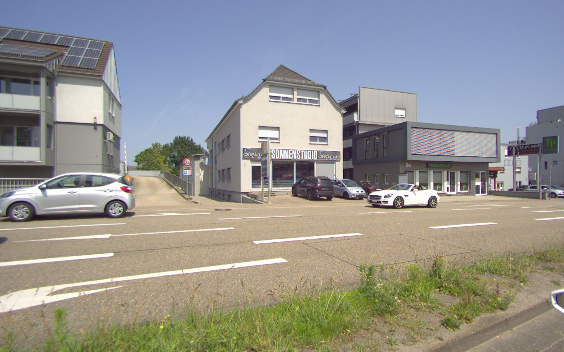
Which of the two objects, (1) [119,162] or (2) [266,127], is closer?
(2) [266,127]

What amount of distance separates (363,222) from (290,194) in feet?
46.9

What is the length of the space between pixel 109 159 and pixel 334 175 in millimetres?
19330

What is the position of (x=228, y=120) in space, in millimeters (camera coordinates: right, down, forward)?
(-5487, -5493, 28503)

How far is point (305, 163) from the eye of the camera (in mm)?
30515

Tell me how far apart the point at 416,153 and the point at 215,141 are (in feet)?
77.7

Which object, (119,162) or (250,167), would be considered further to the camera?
(119,162)

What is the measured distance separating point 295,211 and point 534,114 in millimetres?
86593

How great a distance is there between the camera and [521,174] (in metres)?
59.2

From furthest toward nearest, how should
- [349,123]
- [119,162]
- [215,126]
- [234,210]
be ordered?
1. [349,123]
2. [215,126]
3. [119,162]
4. [234,210]

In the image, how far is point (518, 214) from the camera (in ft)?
39.5

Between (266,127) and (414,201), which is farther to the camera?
(266,127)

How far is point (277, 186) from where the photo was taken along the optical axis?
25.4 metres

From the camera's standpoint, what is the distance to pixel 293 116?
25841mm

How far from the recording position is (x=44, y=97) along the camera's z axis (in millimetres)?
18409

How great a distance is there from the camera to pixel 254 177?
28722 millimetres

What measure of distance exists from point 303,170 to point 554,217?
21537 mm

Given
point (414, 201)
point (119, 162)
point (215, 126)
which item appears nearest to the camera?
point (414, 201)

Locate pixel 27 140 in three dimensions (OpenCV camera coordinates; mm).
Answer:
(-17008, -2363, 19161)

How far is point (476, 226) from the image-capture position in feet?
28.7

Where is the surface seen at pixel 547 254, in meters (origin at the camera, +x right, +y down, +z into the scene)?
(4.34, 1.20, 4.76)

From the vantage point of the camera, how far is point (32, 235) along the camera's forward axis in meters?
6.48

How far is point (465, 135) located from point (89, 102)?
117ft
